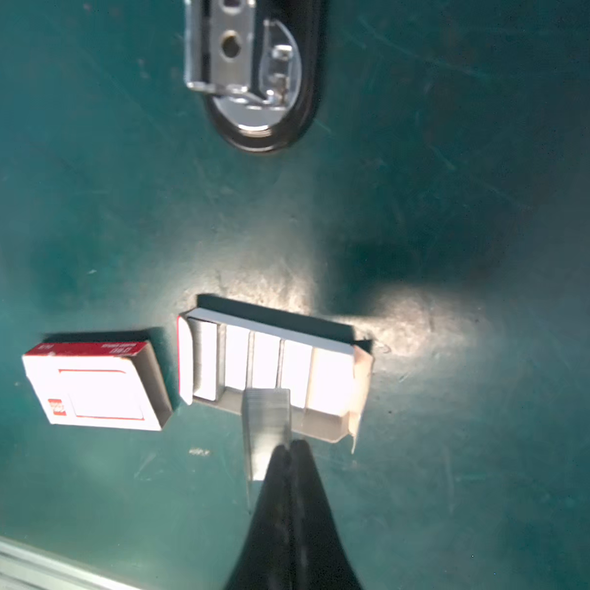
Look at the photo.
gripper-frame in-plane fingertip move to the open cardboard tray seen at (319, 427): 1.7 cm to the right and 3.4 cm down
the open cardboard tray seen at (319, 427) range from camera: 14.3 cm
